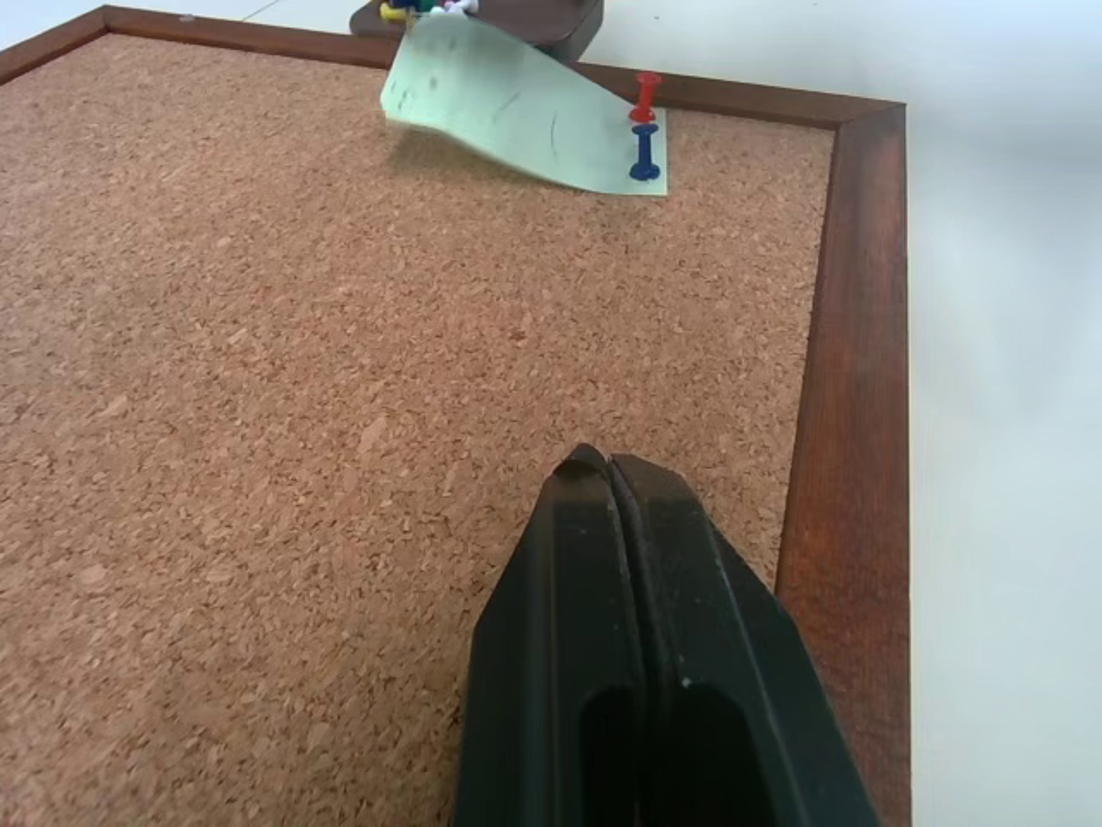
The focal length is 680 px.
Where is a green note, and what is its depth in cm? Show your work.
Pixel: (519, 104)
Edge pixels: (397, 54), (667, 161)
Size in the image = sqrt((667 - 397)^2 + (161 - 54)^2) = 290 px
Physical size: about 8.2 cm
Distance = focal length * physical size / size in the image = 680 * 8.2 / 290 = 19.2 cm
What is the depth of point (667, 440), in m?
0.116
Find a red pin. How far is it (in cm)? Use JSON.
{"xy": [646, 95], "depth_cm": 19.2}
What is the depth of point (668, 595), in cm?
6.6
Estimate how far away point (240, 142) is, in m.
0.188
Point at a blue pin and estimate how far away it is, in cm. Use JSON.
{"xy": [646, 164], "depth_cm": 17.4}
